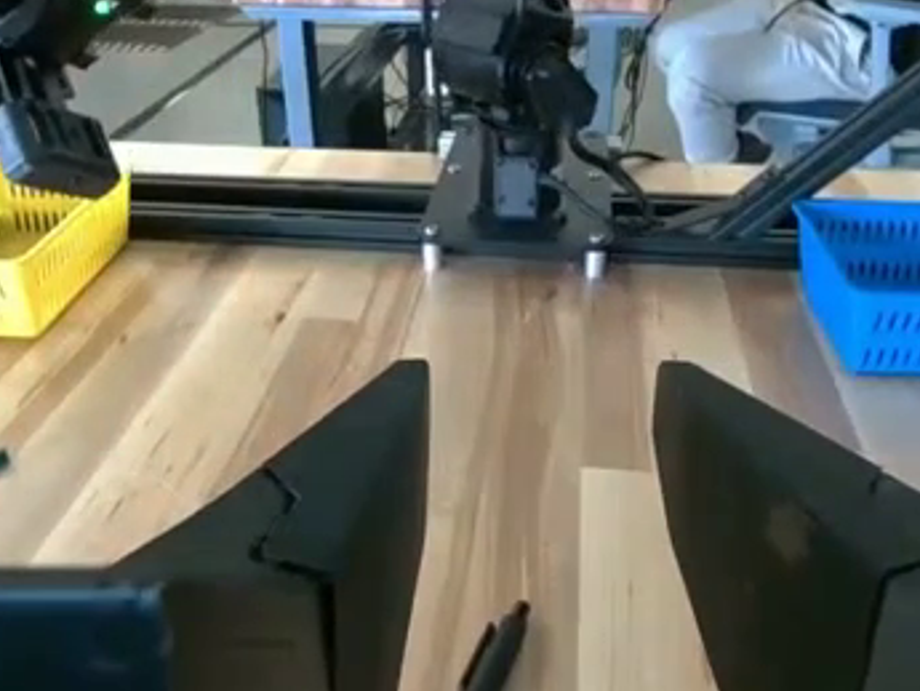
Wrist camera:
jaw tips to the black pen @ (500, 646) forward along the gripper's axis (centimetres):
14.5
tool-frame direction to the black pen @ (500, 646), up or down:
down
